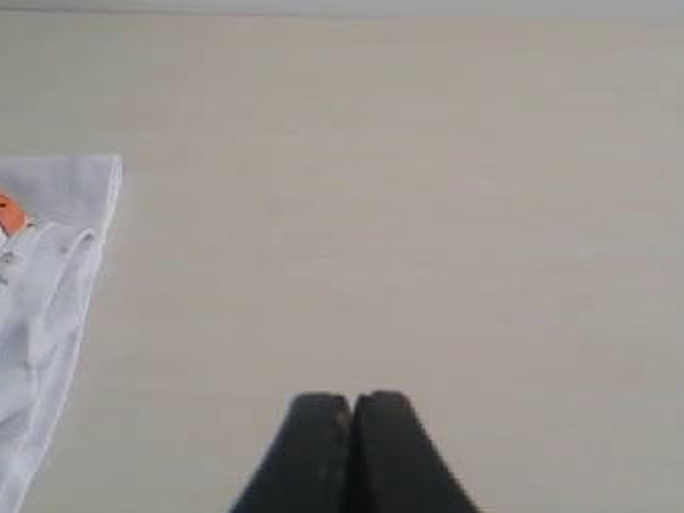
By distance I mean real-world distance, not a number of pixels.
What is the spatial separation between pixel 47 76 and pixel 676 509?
424 mm

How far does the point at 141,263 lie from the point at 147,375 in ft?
0.234

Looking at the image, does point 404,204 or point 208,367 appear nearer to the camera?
point 208,367

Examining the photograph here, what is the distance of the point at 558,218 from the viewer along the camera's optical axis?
1.561 feet

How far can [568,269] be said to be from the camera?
0.446 m

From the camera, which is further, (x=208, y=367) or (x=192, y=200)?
(x=192, y=200)

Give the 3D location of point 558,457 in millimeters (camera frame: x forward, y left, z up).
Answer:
(363, -77, -71)

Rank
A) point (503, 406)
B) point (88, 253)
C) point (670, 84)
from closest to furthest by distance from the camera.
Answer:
point (503, 406) → point (88, 253) → point (670, 84)

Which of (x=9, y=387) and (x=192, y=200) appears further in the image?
(x=192, y=200)

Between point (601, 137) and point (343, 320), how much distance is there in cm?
20.2

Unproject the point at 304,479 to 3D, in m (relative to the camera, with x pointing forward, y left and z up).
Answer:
(0.095, 0.004, -0.021)

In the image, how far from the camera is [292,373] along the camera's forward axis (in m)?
0.394

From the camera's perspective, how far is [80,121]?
0.550 m

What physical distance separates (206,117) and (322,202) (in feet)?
0.349

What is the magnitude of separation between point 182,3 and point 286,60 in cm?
10.4

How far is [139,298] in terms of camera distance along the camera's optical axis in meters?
0.429

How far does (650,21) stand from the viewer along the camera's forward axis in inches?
25.69

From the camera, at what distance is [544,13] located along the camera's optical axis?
65.2 cm

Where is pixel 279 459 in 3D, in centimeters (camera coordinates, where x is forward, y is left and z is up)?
(9.9, 0.6, -2.0)

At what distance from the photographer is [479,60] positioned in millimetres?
608

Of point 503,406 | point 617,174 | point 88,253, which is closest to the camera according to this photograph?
point 503,406

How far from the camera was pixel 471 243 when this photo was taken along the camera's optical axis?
461 millimetres

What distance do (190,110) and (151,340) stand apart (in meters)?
0.190
